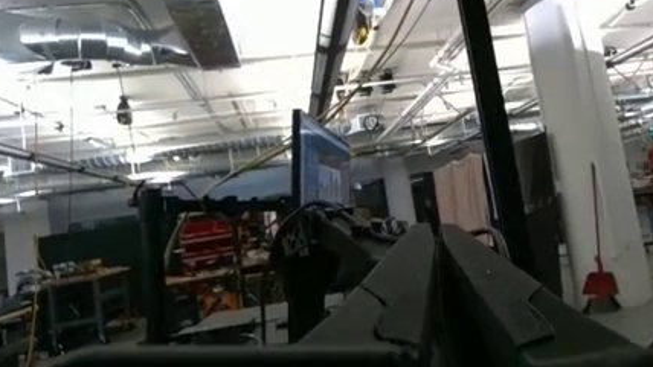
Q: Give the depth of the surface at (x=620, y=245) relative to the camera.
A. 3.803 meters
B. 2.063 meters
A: A
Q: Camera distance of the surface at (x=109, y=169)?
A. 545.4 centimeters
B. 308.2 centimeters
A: A
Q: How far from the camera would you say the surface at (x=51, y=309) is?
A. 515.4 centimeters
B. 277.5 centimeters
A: A
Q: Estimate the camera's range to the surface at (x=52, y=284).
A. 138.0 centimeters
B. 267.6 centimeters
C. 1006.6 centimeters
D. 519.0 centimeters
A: D
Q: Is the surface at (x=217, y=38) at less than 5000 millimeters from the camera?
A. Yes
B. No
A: A
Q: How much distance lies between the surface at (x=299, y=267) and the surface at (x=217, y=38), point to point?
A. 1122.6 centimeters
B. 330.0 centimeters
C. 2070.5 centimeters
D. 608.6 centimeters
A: B
